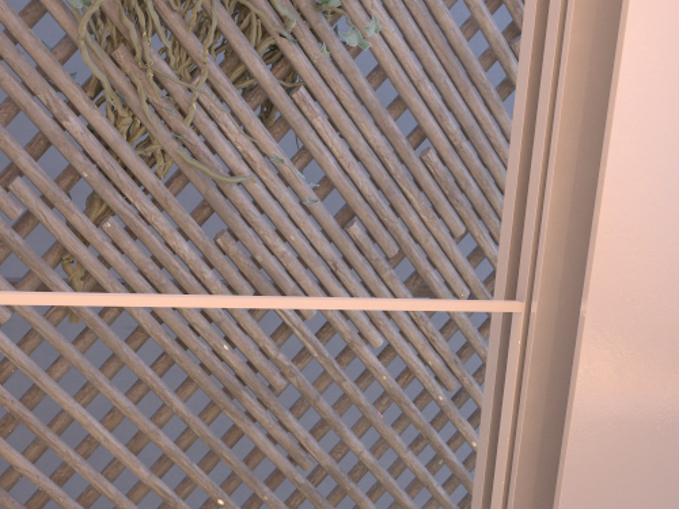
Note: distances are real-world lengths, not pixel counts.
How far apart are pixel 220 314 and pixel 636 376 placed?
1.60 meters

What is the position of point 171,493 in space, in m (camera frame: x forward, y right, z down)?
(2.47, -0.38, 0.51)

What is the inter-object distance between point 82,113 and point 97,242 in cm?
23

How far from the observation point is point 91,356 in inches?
150

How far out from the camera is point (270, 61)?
2.57 m

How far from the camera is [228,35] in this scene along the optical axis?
2.45m

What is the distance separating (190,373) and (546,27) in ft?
5.12

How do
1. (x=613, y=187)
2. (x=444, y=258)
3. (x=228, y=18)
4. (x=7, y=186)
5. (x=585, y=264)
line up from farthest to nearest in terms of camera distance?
(x=444, y=258)
(x=228, y=18)
(x=7, y=186)
(x=585, y=264)
(x=613, y=187)

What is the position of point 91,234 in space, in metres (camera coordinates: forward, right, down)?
(2.35, -0.49, -0.03)

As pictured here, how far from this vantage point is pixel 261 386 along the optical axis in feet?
8.35

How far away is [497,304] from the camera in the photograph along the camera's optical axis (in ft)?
3.36

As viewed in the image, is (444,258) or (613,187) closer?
(613,187)

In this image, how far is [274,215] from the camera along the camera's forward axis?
253 centimetres

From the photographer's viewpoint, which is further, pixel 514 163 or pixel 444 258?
pixel 444 258

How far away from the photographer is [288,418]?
2.58 meters

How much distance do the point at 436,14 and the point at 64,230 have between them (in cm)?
92

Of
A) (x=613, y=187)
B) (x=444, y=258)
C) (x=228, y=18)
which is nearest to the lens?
(x=613, y=187)

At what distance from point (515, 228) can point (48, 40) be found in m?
2.87

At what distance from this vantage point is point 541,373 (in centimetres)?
103

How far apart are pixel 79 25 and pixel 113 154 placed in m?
0.23

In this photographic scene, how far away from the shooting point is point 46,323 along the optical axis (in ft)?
7.62

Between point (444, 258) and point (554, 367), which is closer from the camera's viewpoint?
point (554, 367)

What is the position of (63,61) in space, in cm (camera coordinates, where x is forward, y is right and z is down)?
(237, -52, -34)
